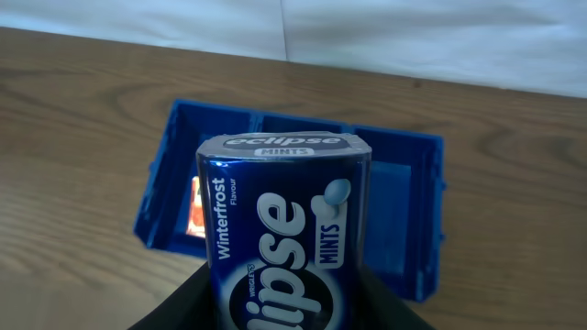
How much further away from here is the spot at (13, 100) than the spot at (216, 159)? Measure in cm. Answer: Compared with the spot at (216, 159), the spot at (13, 100) is farther from the lens by 38.5 cm.
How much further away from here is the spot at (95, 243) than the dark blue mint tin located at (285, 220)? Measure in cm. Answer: Compared with the dark blue mint tin located at (285, 220), the spot at (95, 243) is farther from the lens by 30.9 cm.
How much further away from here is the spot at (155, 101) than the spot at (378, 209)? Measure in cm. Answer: Compared with the spot at (378, 209), the spot at (155, 101) is farther from the lens by 6.8 cm.
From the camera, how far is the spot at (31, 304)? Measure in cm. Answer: The distance from the camera to the spot at (31, 304) comes out to 35.5 cm.
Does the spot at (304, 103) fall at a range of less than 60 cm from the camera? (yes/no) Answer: yes
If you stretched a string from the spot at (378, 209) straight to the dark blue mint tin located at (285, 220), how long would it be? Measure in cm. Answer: A string stretched from the spot at (378, 209) to the dark blue mint tin located at (285, 220) would measure 32.6 cm.
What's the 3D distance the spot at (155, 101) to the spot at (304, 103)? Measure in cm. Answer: The spot at (155, 101) and the spot at (304, 103) sit about 21.8 cm from each other.
